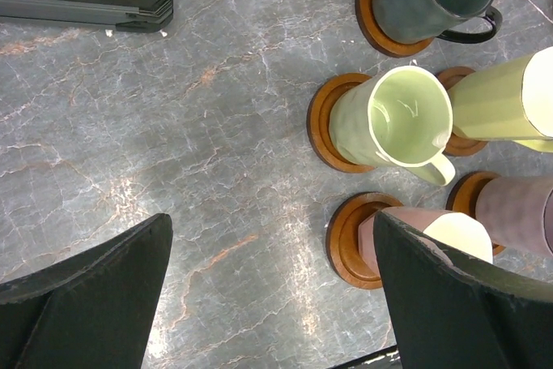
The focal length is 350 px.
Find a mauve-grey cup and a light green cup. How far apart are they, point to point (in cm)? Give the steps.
Mauve-grey cup: at (538, 212), depth ≈ 35.1 cm
Light green cup: at (392, 117), depth ≈ 38.0 cm
Offset in the image plane ≈ 17.2 cm
Depth offset = 38.0 − 35.1 = 2.9 cm
Straight-line distance = √(offset in the image plane² + depth offset²) = √(17.2² + 2.9²) = 17.4 cm
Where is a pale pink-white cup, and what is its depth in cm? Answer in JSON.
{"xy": [449, 226], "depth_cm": 28.7}
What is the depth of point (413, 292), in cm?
10.6
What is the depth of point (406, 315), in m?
0.113
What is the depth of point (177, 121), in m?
0.341
